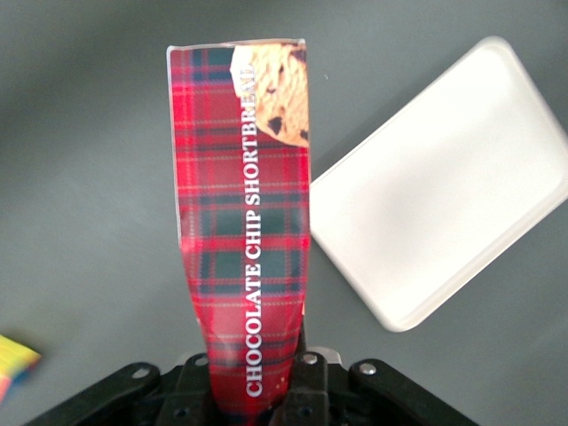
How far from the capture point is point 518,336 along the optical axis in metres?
0.54

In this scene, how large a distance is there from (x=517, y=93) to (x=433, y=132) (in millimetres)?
138

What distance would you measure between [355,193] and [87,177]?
1.159ft

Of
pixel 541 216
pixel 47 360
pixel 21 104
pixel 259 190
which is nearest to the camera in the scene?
pixel 259 190

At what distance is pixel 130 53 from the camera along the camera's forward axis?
429 millimetres

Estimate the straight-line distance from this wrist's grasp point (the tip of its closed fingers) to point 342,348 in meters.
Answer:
0.38

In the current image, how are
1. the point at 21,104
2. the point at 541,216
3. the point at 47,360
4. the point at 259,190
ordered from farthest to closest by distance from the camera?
1. the point at 541,216
2. the point at 47,360
3. the point at 21,104
4. the point at 259,190

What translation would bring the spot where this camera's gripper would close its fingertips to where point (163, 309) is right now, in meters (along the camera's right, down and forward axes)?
(-0.156, 0.073, 0.305)

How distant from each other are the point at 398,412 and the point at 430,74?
0.49m

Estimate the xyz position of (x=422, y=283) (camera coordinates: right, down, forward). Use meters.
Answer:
(0.199, 0.097, 0.504)

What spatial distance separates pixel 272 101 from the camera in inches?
3.75

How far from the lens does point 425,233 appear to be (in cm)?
49.7

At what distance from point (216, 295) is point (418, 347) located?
0.50 meters

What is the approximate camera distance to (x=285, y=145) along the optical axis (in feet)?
0.32

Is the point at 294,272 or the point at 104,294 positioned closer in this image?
the point at 294,272

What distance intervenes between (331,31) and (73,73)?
33.2 cm

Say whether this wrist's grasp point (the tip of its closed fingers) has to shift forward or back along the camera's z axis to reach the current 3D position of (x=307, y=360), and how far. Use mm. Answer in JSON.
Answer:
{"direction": "back", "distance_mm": 49}

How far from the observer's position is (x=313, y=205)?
18.59 inches

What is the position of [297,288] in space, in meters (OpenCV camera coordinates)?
(0.003, 0.020, 0.098)

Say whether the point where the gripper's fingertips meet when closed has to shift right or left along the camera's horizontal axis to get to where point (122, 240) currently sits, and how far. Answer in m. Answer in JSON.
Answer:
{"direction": "left", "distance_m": 0.204}

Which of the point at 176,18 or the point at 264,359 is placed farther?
the point at 176,18

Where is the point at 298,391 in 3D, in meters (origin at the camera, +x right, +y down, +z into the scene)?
(0.003, 0.047, 0.092)

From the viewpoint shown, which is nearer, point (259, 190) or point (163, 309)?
point (259, 190)

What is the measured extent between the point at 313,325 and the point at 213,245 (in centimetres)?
42.7

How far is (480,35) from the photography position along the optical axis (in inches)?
18.77

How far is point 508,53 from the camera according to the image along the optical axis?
0.48 meters

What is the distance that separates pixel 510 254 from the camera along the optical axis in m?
0.52
